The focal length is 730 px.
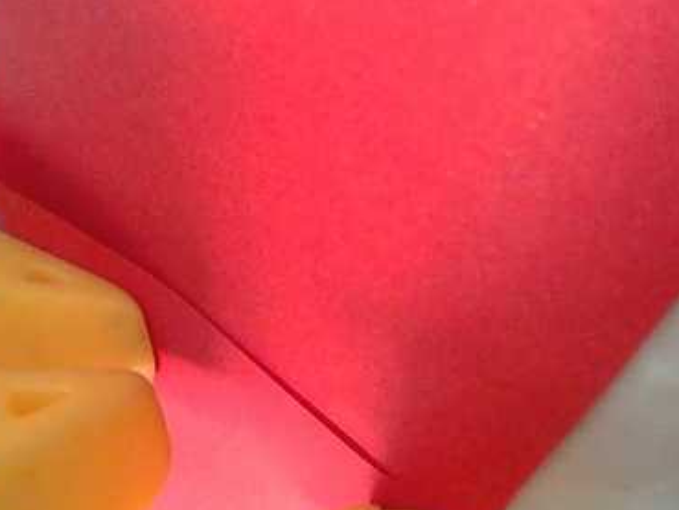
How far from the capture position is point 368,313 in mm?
79

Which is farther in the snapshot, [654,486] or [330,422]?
[330,422]

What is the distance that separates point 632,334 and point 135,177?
6.3cm

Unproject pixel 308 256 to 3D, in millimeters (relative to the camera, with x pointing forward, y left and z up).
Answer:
(82, 3, 0)

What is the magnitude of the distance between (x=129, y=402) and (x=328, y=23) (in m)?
0.050

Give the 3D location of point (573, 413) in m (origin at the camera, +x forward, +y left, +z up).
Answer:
(0.068, -0.022, -0.015)

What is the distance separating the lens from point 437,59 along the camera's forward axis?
0.065 metres

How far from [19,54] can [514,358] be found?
0.251ft

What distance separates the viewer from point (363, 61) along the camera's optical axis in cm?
6.9

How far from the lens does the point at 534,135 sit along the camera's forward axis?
0.061 metres

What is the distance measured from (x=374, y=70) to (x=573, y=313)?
29 mm

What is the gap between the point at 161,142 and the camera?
0.294ft

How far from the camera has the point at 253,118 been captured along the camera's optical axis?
0.262 feet

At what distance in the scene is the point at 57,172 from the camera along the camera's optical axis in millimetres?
104

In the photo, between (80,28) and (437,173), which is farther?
(80,28)

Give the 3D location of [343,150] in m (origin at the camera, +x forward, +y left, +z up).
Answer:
(0.074, 0.000, 0.011)

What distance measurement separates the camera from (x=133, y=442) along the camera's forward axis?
3.51 inches

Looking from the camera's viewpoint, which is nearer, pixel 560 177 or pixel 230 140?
pixel 560 177

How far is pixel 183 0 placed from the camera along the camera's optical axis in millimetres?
80
